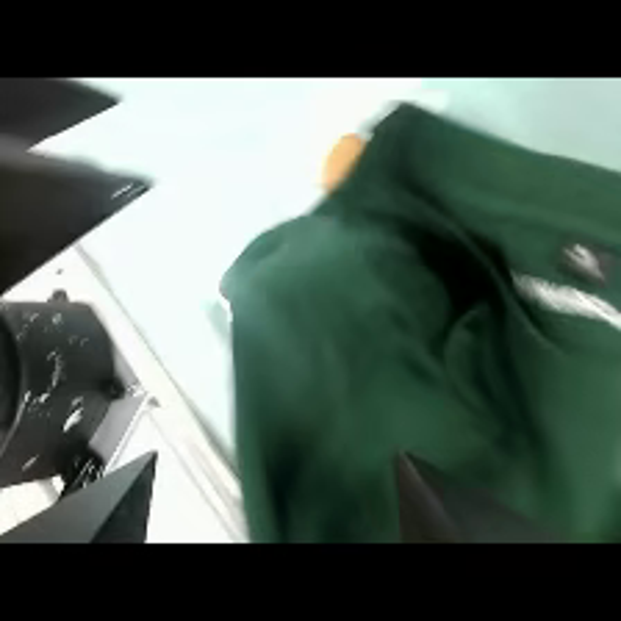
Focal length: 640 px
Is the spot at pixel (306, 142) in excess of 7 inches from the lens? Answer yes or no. yes
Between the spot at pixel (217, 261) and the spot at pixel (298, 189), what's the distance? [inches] ~3.1 inches
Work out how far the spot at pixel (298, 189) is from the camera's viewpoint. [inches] The spot at pixel (298, 189) sits about 15.0 inches away.
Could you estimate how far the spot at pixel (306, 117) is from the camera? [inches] The camera is 14.7 inches from the spot at pixel (306, 117).
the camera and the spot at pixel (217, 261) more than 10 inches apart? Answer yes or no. yes
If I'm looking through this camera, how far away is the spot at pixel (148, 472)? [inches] The camera is 7.3 inches from the spot at pixel (148, 472).
